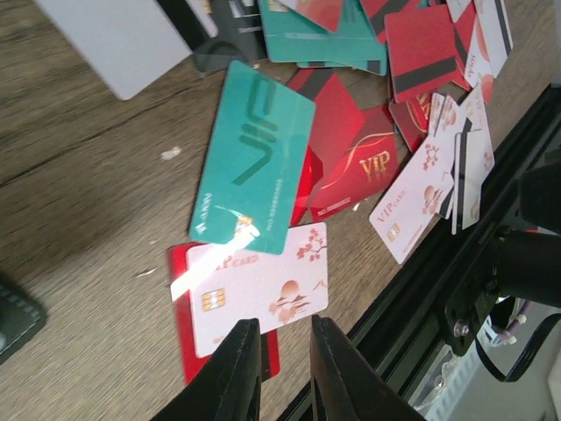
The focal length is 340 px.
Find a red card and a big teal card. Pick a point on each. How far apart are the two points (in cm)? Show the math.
Red card: at (366, 168), depth ≈ 22.2 cm
Big teal card: at (254, 164), depth ≈ 17.0 cm
Gap in the image plane ≈ 6.8 cm
Depth gap = 22.2 - 17.0 = 5.2 cm
Total distance = √(gap in the image plane² + depth gap²) = √(6.8² + 5.2²) = 8.6 cm
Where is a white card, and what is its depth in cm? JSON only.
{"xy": [279, 289], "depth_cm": 18.8}
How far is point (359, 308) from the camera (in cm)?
23.2
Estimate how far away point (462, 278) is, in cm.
29.0
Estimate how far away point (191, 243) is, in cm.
15.6
